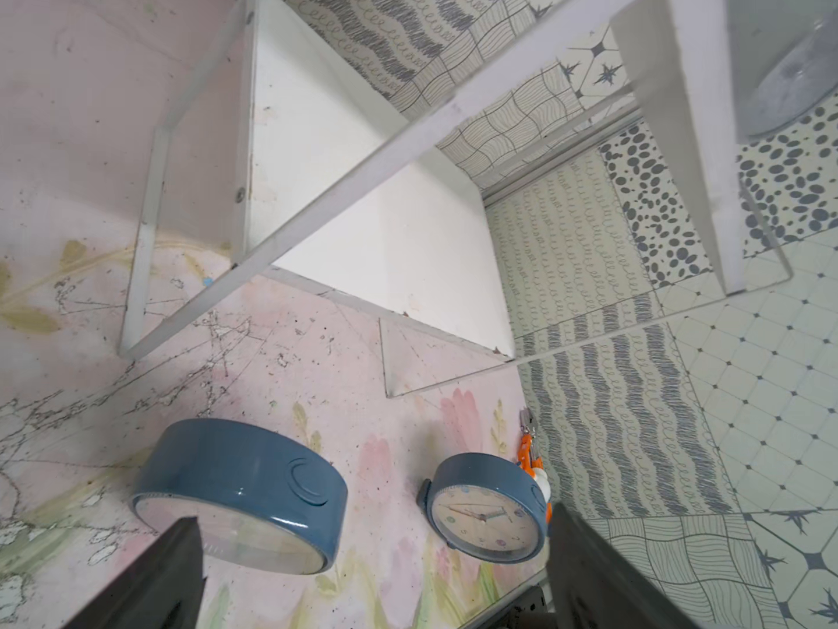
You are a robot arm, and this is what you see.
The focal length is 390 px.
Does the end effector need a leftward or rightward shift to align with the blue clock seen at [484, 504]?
right
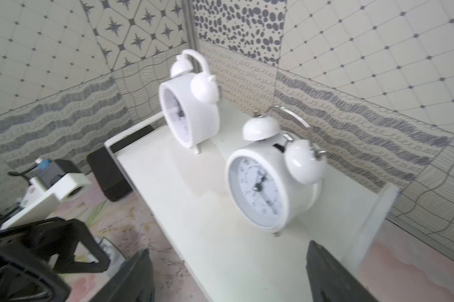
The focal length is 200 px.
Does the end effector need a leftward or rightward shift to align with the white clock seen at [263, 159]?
right
